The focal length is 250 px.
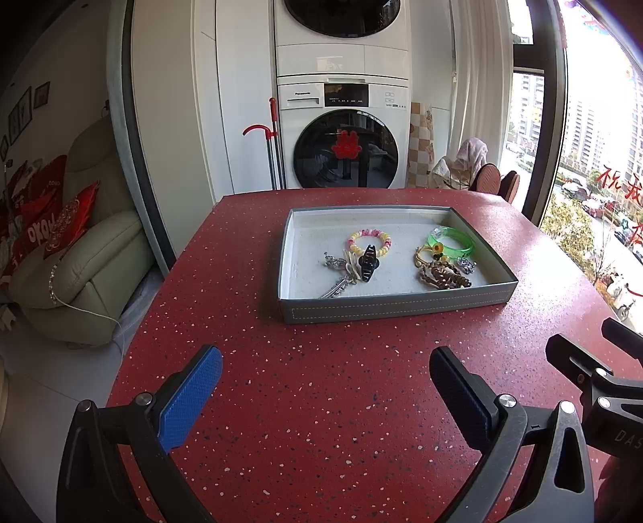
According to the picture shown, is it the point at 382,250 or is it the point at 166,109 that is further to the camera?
the point at 166,109

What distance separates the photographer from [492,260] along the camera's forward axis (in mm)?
293

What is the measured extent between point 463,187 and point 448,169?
0.098 m

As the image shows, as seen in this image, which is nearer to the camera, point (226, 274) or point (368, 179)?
point (226, 274)

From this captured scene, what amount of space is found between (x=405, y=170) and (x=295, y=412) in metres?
1.224

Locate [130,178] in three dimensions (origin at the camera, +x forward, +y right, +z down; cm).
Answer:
(70.9, -77.7, -38.7)

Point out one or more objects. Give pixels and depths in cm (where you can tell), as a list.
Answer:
- shallow grey tray [398, 308]: 24.7 cm
- pink-and-yellow beaded bracelet [369, 241]
- red speckled table [322, 423]: 17.5 cm
- translucent green bangle [452, 239]
- small silver charm [466, 264]: 30.8 cm

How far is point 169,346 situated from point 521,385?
382 mm

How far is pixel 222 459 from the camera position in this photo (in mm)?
145

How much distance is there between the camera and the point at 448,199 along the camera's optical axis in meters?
0.516

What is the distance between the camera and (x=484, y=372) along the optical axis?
194 mm

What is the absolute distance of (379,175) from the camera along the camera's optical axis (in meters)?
1.117

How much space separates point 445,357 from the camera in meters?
0.088

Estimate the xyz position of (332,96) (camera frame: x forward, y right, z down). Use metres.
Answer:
(0.861, 0.036, -0.765)

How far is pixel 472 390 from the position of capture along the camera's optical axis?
0.066 meters

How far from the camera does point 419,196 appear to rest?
1.718 feet

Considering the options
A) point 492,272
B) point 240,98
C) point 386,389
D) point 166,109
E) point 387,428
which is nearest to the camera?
point 387,428

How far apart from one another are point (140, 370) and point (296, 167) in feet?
3.489
